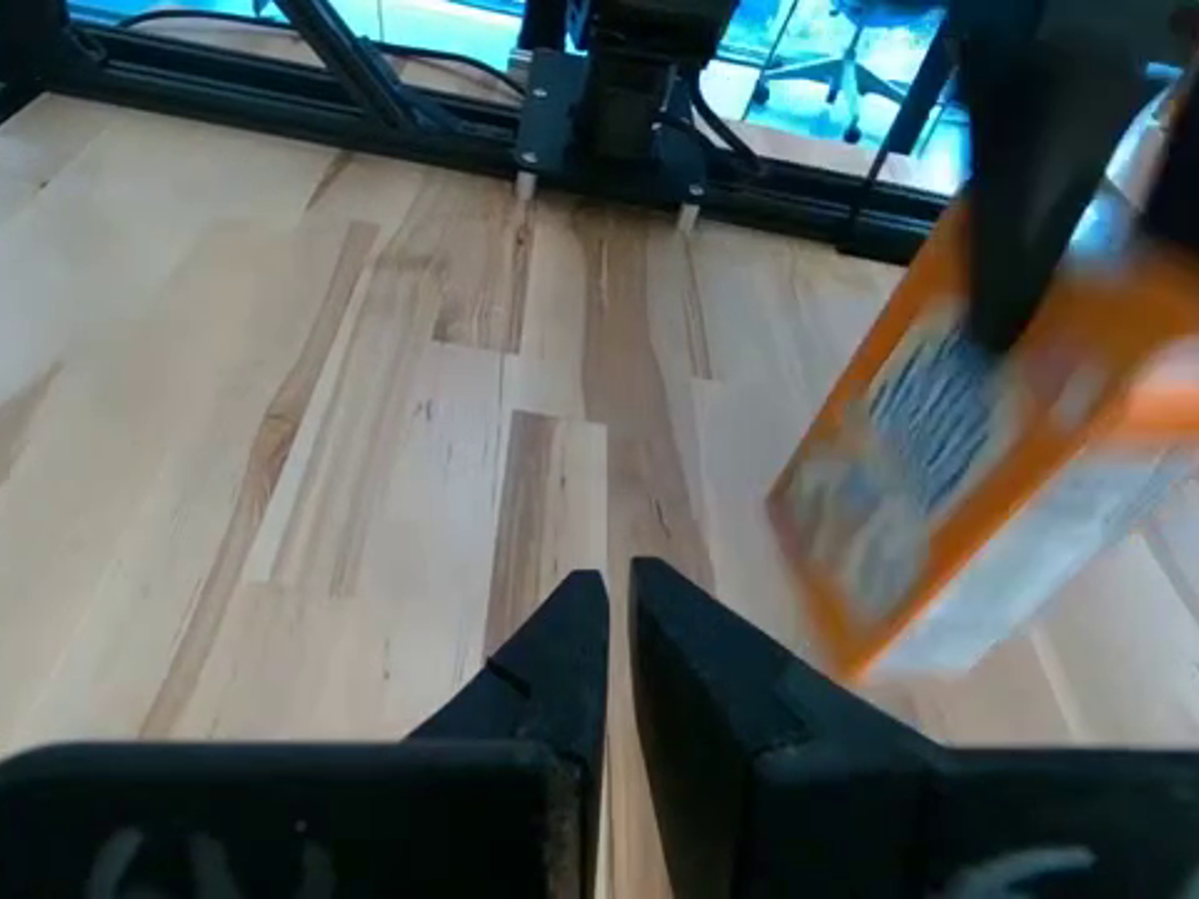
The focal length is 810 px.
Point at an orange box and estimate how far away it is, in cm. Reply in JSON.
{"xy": [975, 470], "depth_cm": 19.3}
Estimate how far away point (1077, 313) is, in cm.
17.2
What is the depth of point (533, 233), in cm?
49.1
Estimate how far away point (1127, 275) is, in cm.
16.8
